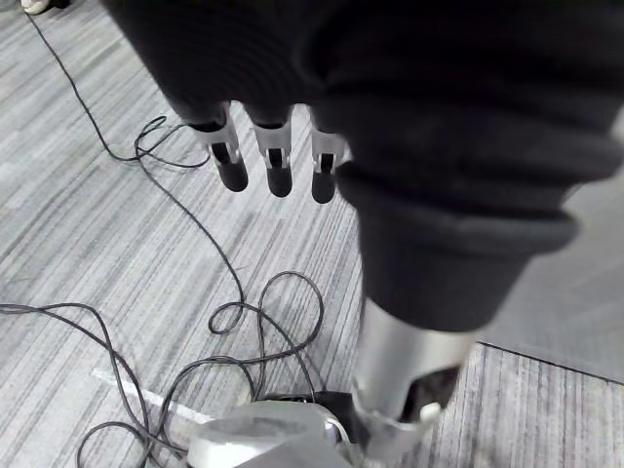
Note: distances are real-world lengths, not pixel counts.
Input: From the spot at [318, 269], how far is the spot at [75, 213]?
Output: I'd say 57.3 centimeters.
Input: camera to the spot at [198, 392] distance pls
Output: Depth: 49.1 centimeters.
Input: What is the true 3D distance from the spot at [323, 178] to the spot at [130, 189]?
Output: Around 71.0 centimeters.
Input: Estimate the distance from the camera to the spot at [202, 264].
Output: Approximately 60.4 centimeters.
Input: Say how far the spot at [583, 322] is from the spot at [202, 264].
Output: It's about 60.3 centimeters.
